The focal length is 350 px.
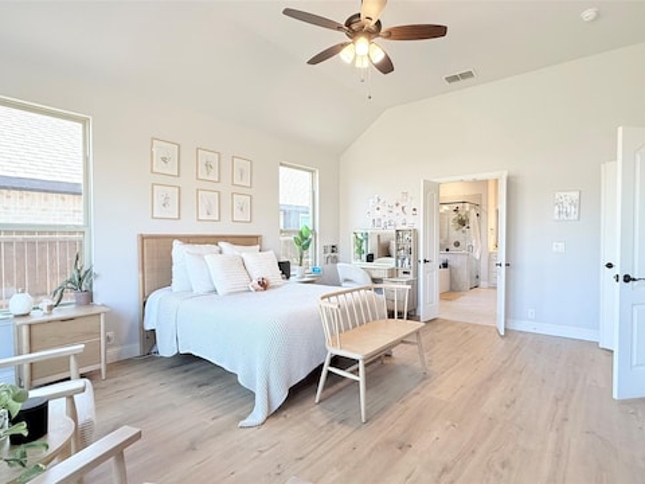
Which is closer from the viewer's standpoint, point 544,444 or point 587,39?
point 544,444

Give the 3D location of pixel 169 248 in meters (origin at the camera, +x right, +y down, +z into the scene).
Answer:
(-1.66, 0.07, 3.95)

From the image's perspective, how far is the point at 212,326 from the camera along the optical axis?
2822 mm

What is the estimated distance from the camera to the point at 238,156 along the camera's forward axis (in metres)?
4.65

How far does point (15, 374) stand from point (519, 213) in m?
5.47

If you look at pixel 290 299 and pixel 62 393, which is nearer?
pixel 62 393

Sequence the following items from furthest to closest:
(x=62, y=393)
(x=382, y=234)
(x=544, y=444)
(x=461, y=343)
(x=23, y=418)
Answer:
(x=382, y=234) → (x=461, y=343) → (x=544, y=444) → (x=62, y=393) → (x=23, y=418)

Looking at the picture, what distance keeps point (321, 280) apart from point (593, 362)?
3.42 meters

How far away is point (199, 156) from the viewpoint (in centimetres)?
423

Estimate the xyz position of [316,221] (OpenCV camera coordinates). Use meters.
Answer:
(-0.08, -0.35, 5.87)

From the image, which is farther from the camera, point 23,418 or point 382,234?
point 382,234

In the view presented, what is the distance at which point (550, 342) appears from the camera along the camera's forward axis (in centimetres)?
396

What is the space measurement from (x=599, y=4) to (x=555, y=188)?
1.96 meters

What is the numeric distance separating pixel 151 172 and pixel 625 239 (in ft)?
14.4

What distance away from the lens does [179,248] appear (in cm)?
376

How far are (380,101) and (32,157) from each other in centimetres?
434

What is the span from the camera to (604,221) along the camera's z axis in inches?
146

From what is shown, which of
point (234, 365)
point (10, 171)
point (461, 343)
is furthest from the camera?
point (461, 343)

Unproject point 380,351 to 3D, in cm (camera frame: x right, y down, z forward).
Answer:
(43, 79, 248)

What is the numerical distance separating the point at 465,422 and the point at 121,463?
6.66 feet

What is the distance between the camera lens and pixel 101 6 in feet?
9.33

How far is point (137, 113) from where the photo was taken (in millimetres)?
3706

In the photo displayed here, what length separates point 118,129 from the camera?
3.59 meters
